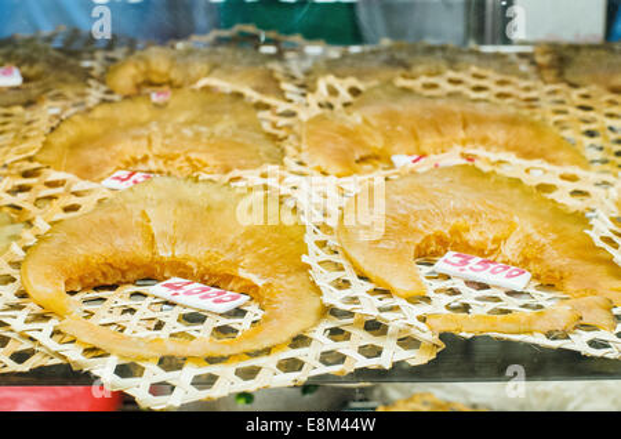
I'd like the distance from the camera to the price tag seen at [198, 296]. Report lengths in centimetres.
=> I'd say 70.4 centimetres.
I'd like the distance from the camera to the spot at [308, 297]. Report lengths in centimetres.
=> I'd say 69.6 centimetres.
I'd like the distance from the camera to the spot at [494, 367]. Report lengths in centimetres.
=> I'd say 62.9 centimetres.
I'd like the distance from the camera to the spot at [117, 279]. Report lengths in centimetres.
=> I'd say 73.5 centimetres.
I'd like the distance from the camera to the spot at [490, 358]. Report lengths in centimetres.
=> I'd say 63.6 centimetres.
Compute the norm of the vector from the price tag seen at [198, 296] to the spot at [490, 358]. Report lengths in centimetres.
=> Just about 19.2 centimetres.
